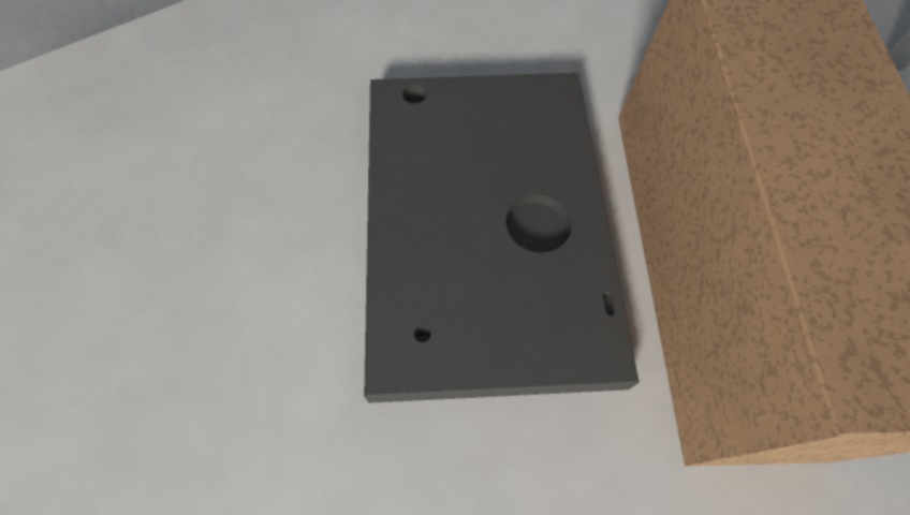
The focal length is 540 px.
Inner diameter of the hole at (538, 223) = 0.032 m
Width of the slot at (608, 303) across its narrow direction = 0.004 m
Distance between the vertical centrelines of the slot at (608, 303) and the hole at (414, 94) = 0.154 m
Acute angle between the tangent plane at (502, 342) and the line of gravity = 90 degrees
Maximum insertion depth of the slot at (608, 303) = 0.004 m
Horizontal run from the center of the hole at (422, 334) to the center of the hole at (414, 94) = 0.138 m
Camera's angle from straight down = 25 degrees
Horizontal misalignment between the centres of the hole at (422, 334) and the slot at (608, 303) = 0.086 m
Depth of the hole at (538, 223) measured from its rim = 0.008 m
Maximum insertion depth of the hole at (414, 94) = 0.011 m
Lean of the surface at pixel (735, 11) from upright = 90 degrees
